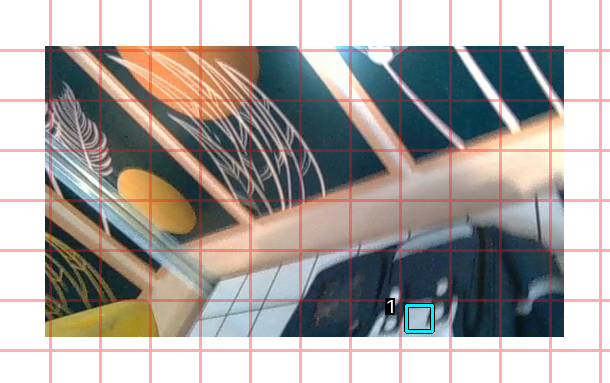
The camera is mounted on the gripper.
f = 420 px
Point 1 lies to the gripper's right.
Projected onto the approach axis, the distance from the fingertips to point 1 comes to 0.248 meters.
